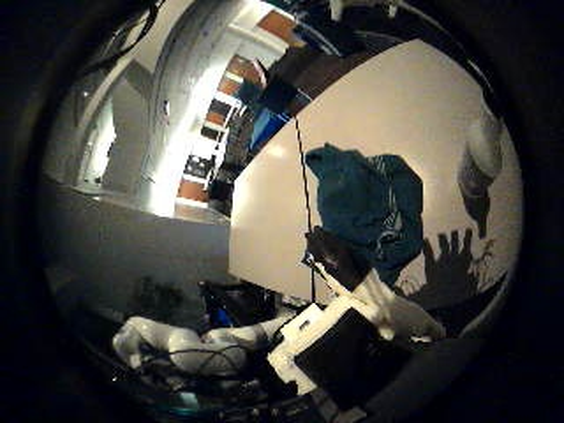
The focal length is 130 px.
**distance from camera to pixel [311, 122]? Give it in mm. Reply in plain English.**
About 532 millimeters from the camera.

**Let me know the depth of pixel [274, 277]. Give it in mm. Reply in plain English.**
Its depth is about 514 millimeters.

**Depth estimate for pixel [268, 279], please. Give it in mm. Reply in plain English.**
It's about 539 millimeters away.

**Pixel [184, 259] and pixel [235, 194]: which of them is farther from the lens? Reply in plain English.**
That's pixel [184, 259].

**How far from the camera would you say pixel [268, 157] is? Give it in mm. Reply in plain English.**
783 millimeters.

